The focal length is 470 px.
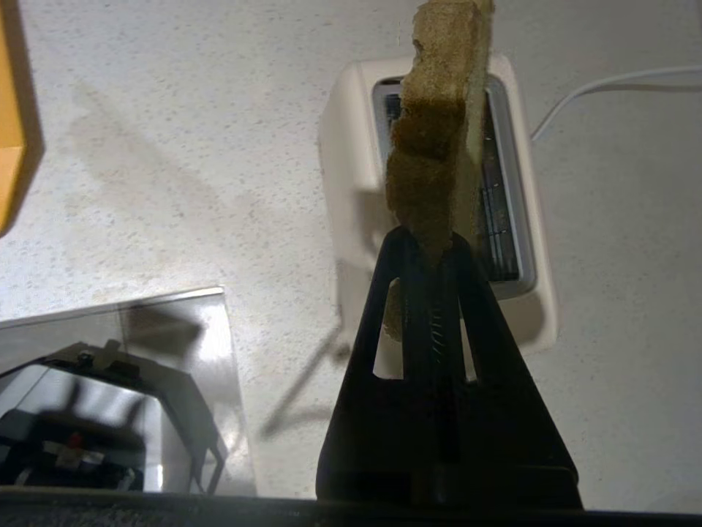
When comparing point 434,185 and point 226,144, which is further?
point 226,144

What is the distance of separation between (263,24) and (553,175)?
333mm

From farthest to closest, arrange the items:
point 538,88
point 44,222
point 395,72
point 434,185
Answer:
point 538,88
point 44,222
point 395,72
point 434,185

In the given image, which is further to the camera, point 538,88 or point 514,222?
point 538,88

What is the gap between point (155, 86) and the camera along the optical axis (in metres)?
0.43

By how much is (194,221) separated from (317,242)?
11.2cm

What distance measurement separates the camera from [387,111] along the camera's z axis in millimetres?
297

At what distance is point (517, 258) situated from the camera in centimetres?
30.6

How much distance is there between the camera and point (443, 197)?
97 mm

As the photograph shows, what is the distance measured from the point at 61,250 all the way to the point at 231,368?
173 millimetres

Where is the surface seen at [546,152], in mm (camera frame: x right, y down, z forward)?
(212, -120, 500)

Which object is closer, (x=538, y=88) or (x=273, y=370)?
(x=273, y=370)

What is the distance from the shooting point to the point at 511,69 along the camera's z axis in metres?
0.31

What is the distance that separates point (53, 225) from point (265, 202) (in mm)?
176

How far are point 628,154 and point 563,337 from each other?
0.22 m

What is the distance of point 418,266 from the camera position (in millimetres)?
105

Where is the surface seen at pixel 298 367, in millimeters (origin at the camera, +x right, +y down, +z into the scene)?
(-47, 95, 439)

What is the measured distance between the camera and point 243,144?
44.4cm

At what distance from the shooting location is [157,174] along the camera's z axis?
16.91 inches

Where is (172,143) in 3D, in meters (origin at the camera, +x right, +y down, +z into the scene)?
(-0.158, -0.107, 0.433)

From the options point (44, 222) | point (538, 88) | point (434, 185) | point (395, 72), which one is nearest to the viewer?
point (434, 185)

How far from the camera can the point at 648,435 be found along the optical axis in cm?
49.8

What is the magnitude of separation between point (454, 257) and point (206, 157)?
378 mm
